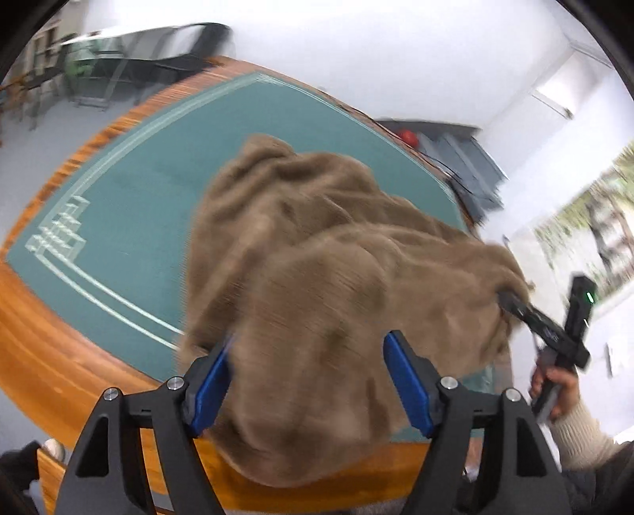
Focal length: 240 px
Let me know the depth of the green felt table at x=119, y=206. Measure in mm. Number only.
Answer:
178
What margin of depth does the point at x=445, y=84 have over the point at x=229, y=141 (mm)? Number only.
Answer:
989
Does the point at x=399, y=383 appear deeper in the image than the point at x=182, y=262? (Y/N)
Answer:
N
Compute the depth of the point at x=407, y=371 in camera coordinates. Measure in mm. Number only.
Answer:
79
